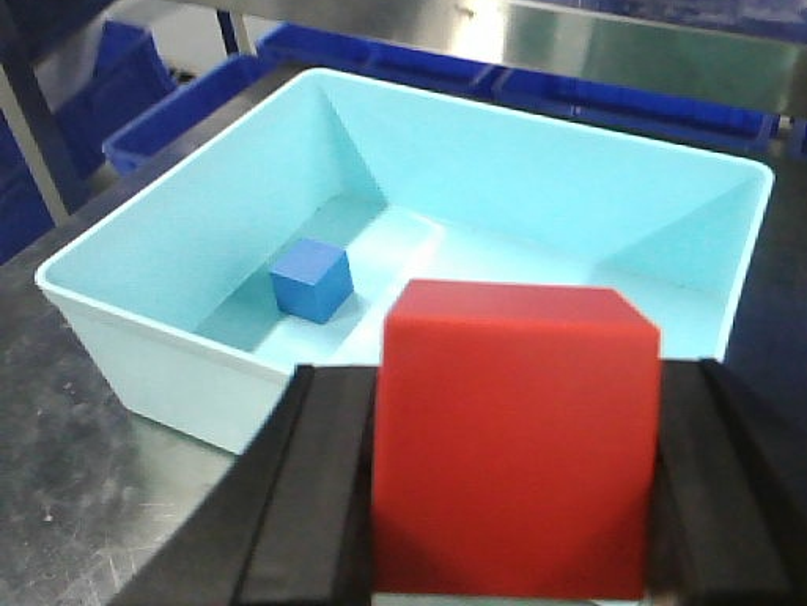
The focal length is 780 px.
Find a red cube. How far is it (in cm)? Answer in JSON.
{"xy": [518, 435], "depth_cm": 9.5}
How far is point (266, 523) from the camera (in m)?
0.079
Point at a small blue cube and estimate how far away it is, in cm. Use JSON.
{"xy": [310, 282], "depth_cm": 46.6}
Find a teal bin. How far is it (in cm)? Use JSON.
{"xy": [692, 189], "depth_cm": 46.8}
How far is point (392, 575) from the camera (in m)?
0.099
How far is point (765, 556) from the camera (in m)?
0.078
